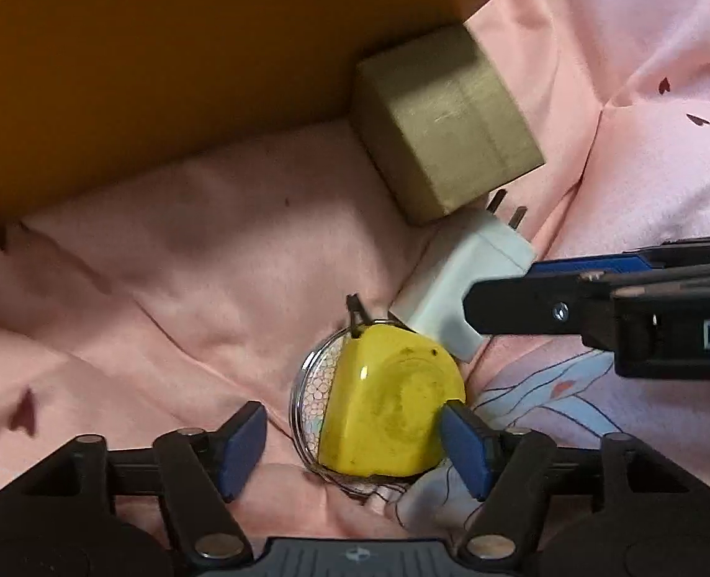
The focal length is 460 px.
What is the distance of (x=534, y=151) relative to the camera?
0.152m

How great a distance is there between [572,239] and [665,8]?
0.585ft

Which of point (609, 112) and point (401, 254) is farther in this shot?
point (609, 112)

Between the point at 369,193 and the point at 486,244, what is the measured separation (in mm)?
50

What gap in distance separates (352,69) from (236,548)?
15.4 cm

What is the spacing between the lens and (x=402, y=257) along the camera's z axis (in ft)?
0.604

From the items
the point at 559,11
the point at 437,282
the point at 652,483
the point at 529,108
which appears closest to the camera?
the point at 652,483

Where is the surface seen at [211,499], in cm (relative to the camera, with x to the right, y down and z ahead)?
(-2.5, 3.6, 7.0)

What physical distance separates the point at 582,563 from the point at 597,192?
0.189 metres

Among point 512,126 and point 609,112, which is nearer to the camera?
point 512,126

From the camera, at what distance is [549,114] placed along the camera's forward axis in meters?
0.206

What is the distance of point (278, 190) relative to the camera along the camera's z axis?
0.167m

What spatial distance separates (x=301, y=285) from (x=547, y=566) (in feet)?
0.428

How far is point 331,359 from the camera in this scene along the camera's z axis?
0.541 feet

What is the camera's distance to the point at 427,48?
0.148 m

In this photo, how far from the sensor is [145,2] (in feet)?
0.275

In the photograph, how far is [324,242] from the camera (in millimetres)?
170

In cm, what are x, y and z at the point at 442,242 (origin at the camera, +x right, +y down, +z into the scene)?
(3.5, -1.8, 17.9)

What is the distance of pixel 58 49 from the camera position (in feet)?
0.269

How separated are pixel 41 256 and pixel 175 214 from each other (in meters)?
0.053

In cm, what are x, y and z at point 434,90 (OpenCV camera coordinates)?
(2.8, -6.9, 14.8)

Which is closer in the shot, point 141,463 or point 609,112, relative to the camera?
point 141,463

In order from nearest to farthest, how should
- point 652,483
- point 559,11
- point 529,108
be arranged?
point 652,483 < point 529,108 < point 559,11
